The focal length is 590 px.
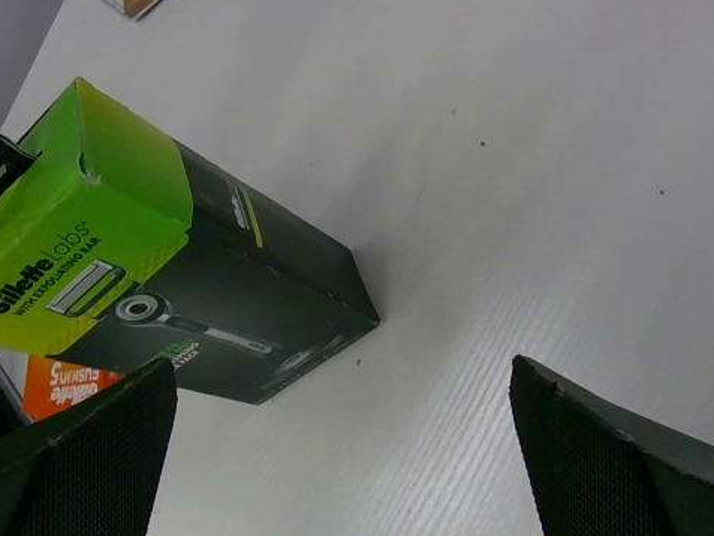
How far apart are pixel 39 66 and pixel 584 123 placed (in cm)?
57.5

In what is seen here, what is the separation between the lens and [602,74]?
29.6 cm

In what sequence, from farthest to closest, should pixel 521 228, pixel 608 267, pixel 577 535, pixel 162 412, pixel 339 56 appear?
1. pixel 339 56
2. pixel 521 228
3. pixel 608 267
4. pixel 162 412
5. pixel 577 535

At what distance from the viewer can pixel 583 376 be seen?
0.263 m

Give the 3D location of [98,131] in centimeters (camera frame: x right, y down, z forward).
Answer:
(-8.9, -4.7, 20.0)

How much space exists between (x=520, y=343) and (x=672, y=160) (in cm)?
10.8

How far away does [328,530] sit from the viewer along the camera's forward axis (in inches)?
12.17

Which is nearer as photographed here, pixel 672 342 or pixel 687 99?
pixel 672 342

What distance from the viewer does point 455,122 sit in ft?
1.092

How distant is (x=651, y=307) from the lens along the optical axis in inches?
10.07

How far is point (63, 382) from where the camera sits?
0.431 metres

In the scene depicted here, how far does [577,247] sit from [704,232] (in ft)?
0.172

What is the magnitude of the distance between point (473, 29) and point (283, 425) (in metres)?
0.256

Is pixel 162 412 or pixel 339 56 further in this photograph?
pixel 339 56

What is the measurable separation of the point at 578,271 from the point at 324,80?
0.215 meters

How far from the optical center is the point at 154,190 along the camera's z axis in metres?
0.206

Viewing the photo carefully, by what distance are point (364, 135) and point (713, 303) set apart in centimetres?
21.1

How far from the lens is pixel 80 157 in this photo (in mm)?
187

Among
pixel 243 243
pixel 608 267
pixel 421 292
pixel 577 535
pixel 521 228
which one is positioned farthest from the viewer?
pixel 421 292

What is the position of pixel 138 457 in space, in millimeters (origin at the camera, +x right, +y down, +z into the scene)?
(-46, 40, 120)

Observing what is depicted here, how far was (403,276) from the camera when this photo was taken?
32.5 centimetres

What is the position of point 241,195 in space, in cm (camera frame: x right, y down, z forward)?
(-5.2, -3.2, 26.4)

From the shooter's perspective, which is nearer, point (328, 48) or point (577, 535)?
point (577, 535)
